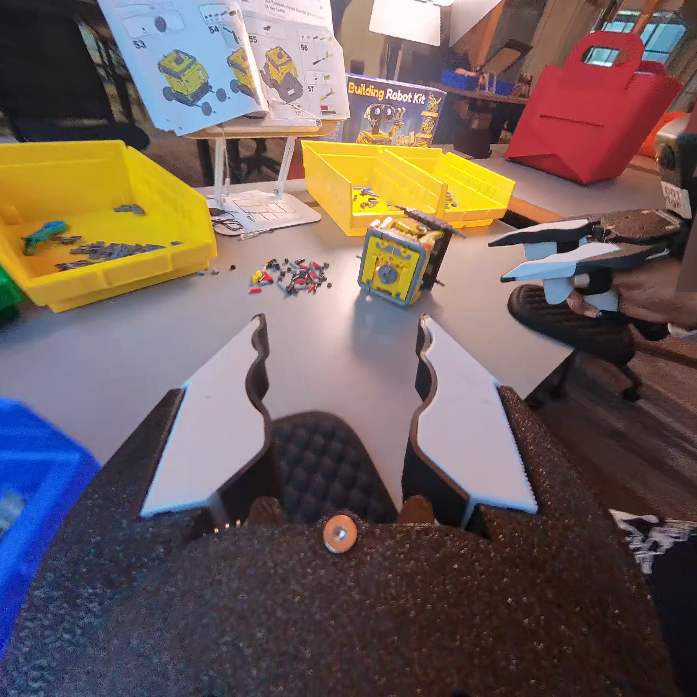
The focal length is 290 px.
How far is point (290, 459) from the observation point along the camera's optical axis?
0.244 m

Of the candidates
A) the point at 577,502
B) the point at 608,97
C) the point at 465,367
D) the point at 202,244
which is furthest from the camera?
the point at 608,97

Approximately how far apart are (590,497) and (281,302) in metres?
0.397

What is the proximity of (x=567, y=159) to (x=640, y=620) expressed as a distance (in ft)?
4.145

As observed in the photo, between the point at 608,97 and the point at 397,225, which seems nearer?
the point at 397,225

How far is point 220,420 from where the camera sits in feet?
0.260

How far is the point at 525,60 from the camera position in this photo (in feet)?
15.082

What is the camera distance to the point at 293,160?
110.2cm

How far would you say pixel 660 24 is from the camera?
4847 millimetres

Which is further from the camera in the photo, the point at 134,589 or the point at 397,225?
the point at 397,225

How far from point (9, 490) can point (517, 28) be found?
238.81 inches

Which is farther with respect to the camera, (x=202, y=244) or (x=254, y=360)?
(x=202, y=244)

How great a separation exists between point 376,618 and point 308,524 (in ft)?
0.634

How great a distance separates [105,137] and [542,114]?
2.092 metres

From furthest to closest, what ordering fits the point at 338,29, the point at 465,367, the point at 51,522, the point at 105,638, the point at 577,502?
the point at 338,29 > the point at 51,522 > the point at 465,367 > the point at 577,502 > the point at 105,638

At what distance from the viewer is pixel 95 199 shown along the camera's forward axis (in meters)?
0.505

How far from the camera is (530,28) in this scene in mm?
4523

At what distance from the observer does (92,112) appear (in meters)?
1.689

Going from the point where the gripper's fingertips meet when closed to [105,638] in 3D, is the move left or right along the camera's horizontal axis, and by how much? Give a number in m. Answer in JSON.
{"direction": "left", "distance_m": 0.034}

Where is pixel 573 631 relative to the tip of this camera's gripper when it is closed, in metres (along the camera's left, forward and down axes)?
(-0.032, -0.111, 0.055)

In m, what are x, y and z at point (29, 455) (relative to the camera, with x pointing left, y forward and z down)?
(0.204, 0.187, 0.068)

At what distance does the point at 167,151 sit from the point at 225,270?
3464 millimetres

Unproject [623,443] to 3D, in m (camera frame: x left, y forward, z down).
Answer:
(-1.123, 1.192, 0.387)

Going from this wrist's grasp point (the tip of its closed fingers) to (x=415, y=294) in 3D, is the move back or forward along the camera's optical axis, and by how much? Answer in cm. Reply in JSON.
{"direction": "forward", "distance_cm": 28.9}

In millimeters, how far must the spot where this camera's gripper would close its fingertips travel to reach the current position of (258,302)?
291

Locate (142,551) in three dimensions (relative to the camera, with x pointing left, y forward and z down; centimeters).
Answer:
(3.7, 5.3, 3.7)

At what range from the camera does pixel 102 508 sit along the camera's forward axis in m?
0.059
